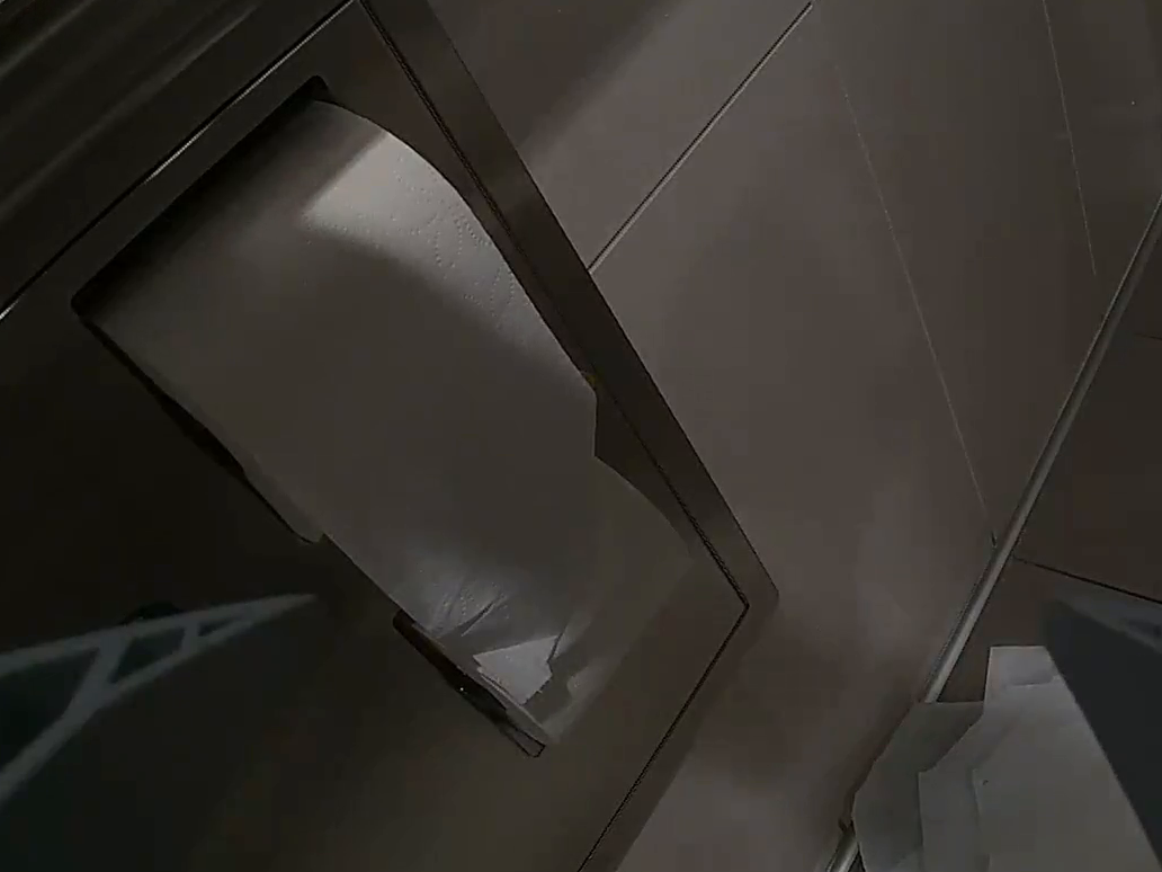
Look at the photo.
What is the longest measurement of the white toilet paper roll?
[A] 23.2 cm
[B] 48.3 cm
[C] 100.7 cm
[A]
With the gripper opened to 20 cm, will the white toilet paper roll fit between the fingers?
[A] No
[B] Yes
[B]
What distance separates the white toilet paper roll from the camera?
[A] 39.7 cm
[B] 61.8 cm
[A]
